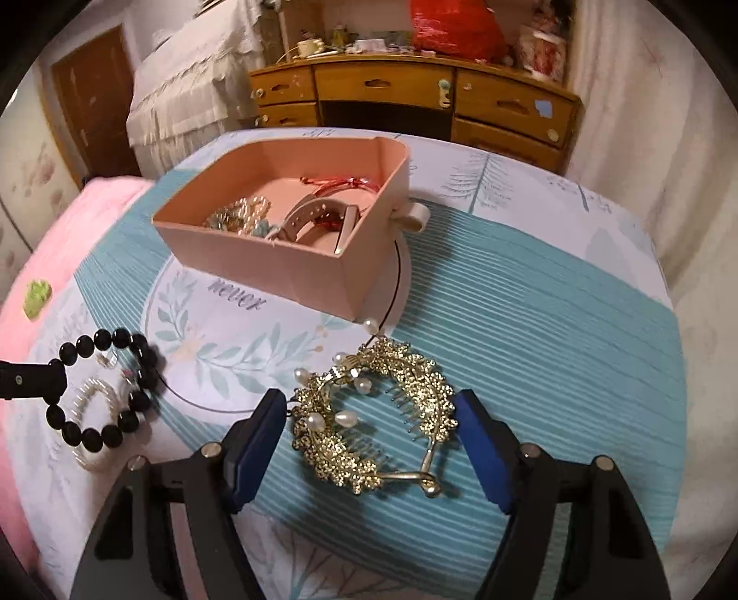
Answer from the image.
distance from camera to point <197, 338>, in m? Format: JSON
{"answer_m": 0.154}

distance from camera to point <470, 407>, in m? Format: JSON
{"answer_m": 0.098}

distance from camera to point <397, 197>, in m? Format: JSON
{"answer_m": 0.161}

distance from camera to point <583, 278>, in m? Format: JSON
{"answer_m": 0.161}

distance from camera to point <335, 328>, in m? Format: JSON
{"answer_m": 0.152}

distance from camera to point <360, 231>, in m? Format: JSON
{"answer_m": 0.124}

